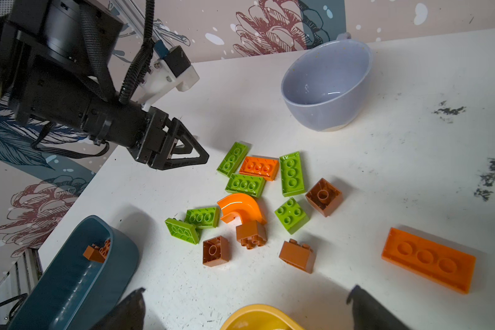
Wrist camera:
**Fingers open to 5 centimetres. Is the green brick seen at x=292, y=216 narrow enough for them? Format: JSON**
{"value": true}

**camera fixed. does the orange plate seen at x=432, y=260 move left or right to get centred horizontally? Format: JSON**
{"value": "left"}

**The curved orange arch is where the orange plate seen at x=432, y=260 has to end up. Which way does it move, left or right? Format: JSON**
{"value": "left"}

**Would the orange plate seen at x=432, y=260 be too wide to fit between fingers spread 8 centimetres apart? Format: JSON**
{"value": false}

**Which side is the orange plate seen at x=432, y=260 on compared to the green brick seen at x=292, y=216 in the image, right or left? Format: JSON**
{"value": "right"}

